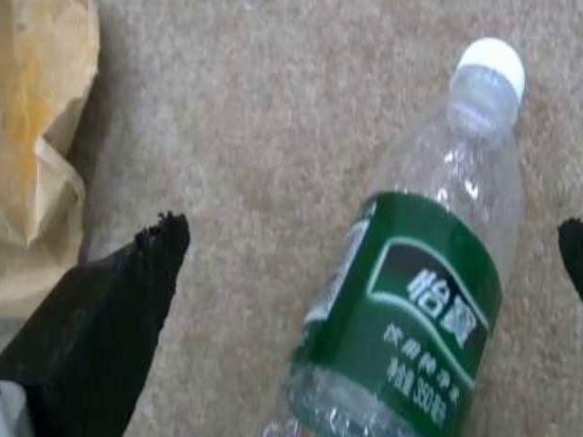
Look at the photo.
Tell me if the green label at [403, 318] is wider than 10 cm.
no
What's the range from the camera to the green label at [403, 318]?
approximately 5.3 in
